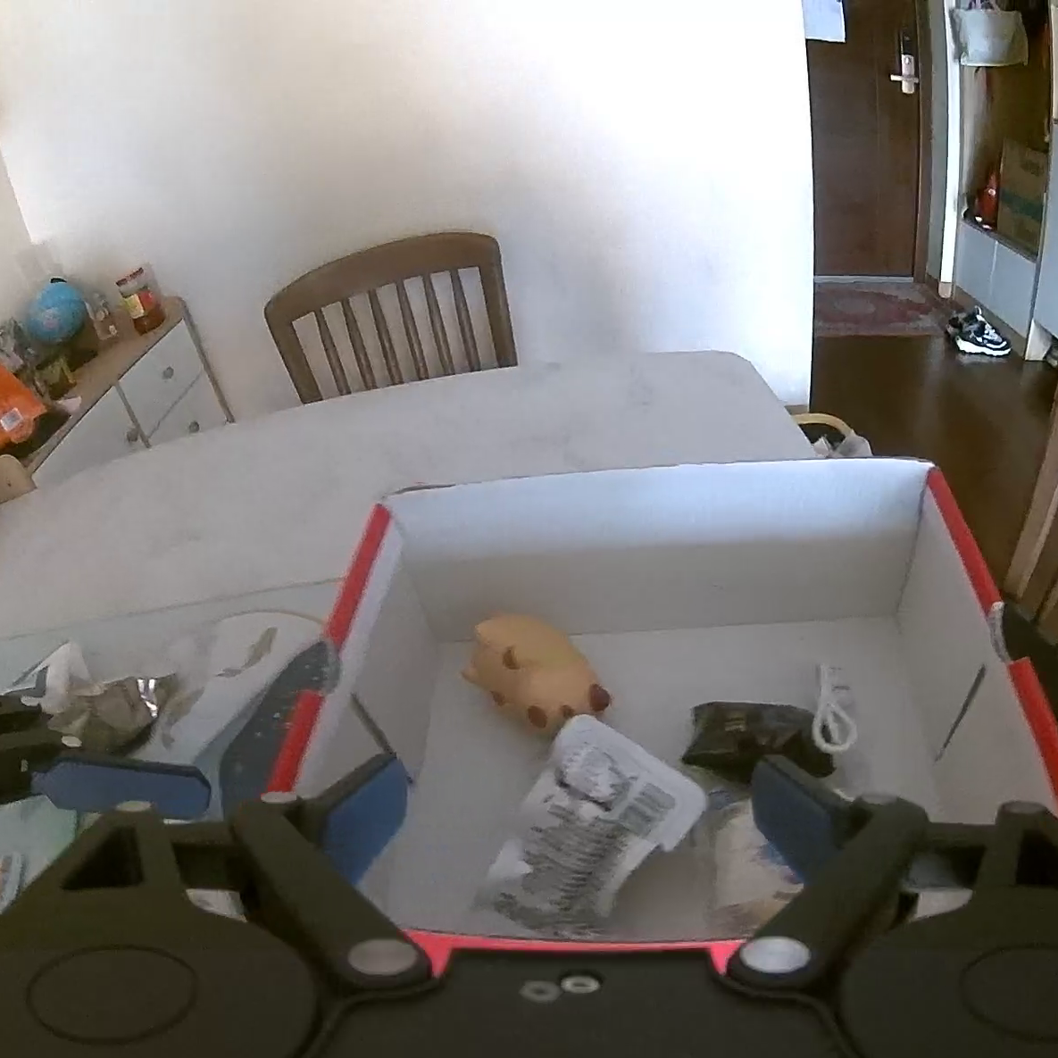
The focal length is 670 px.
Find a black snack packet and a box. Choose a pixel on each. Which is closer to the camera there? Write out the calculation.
Black snack packet: pixel (737, 735), depth ≈ 28.4 cm
Box: pixel (1025, 167), depth ≈ 159.0 cm
Depths: 28.4 < 159.0
Closer to the camera: black snack packet
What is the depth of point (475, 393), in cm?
61.8
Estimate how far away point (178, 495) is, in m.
0.592
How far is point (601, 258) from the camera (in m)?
1.145
